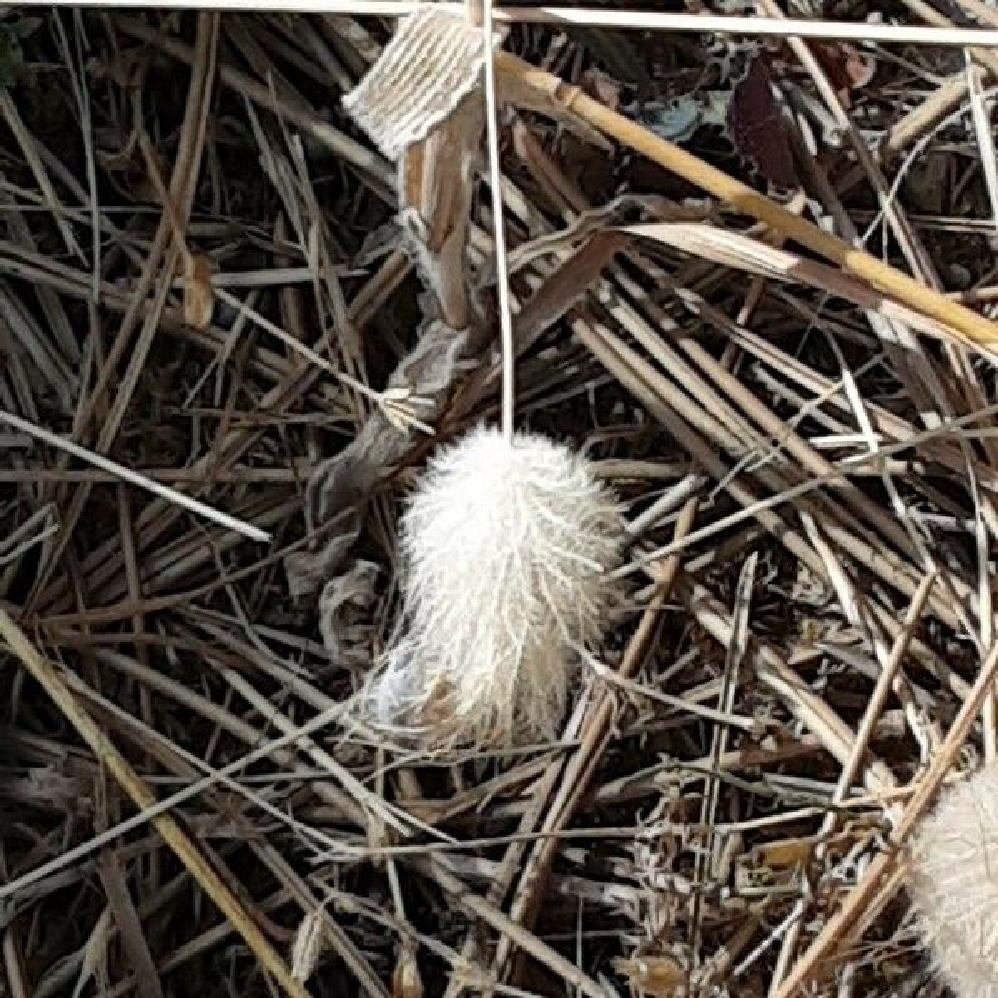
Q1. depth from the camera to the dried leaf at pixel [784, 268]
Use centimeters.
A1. ~24.9 cm.

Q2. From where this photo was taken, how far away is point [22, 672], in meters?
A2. ~0.284 m.

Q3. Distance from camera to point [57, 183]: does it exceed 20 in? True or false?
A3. False.

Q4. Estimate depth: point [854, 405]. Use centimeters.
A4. ~27.5 cm.

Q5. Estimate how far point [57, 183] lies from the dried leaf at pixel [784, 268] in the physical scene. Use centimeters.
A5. ~9.1 cm.

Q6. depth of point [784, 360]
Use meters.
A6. ~0.277 m.

